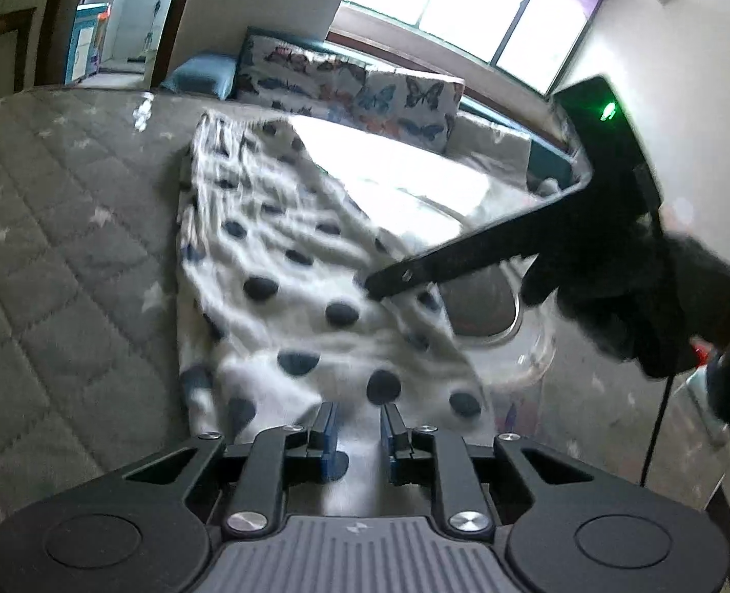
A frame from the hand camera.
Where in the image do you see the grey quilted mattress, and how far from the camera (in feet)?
(50, 277), 0.6 feet
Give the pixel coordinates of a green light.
(607, 110)
